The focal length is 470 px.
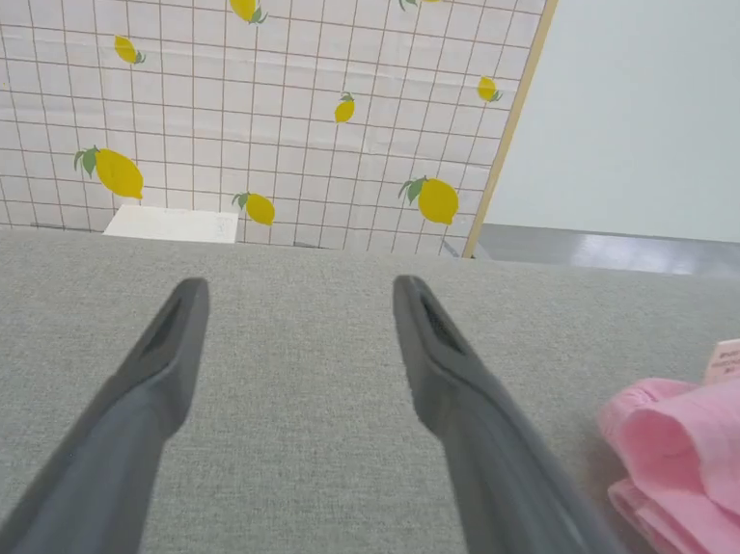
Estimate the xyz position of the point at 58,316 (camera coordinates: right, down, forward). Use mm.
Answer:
(-182, 24, 250)

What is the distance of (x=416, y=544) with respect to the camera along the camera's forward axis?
189 millimetres

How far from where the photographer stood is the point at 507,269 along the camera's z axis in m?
0.41

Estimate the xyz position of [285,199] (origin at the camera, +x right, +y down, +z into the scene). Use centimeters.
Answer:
(-15.8, -14.5, 86.2)

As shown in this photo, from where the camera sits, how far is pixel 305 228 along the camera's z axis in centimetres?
90.4

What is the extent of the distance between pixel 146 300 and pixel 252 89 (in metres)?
0.57

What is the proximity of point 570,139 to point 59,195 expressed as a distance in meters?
1.06

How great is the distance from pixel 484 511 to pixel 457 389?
0.02 m

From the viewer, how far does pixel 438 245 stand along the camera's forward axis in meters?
0.97

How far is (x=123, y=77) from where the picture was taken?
68.7cm

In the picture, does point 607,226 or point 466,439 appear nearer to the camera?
point 466,439

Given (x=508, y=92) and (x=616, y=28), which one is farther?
(x=616, y=28)

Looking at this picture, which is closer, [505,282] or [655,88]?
[505,282]

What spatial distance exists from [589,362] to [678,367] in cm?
6.0

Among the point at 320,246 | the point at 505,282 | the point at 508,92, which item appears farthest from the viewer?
the point at 320,246

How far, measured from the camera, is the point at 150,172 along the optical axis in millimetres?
780

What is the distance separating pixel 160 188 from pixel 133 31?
263 mm

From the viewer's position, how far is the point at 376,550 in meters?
0.18

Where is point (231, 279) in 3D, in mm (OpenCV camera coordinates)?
(-96, 2, 317)

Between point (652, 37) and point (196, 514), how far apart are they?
1.19m

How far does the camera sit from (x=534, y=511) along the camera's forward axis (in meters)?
0.07

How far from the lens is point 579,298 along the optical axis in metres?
0.39

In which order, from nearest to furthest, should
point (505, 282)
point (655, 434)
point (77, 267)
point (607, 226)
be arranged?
1. point (655, 434)
2. point (77, 267)
3. point (505, 282)
4. point (607, 226)
